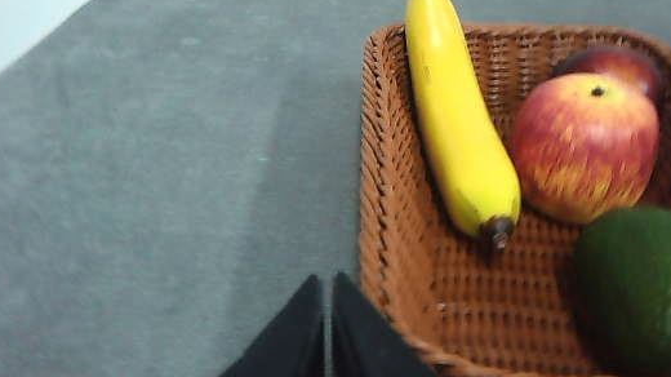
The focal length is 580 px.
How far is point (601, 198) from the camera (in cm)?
28.6
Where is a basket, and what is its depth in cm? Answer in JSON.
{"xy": [386, 229], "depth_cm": 22.6}
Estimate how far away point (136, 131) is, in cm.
40.6
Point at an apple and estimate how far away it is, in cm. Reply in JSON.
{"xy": [586, 149], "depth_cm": 27.7}
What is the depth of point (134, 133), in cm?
40.2
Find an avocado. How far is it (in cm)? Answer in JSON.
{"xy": [654, 292], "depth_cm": 21.1}
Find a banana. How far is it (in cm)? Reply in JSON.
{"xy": [460, 111], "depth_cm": 32.0}
